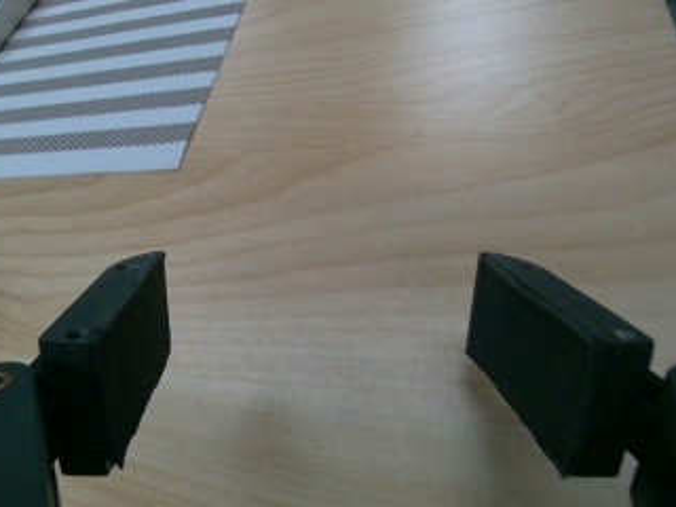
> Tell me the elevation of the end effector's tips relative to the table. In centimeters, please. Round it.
The tool tip's height over the table is 2 cm.
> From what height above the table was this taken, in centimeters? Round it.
The camera is 12 cm above the table.
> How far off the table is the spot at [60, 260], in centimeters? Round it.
Relative to the table, the height of the spot at [60, 260] is 0 cm.
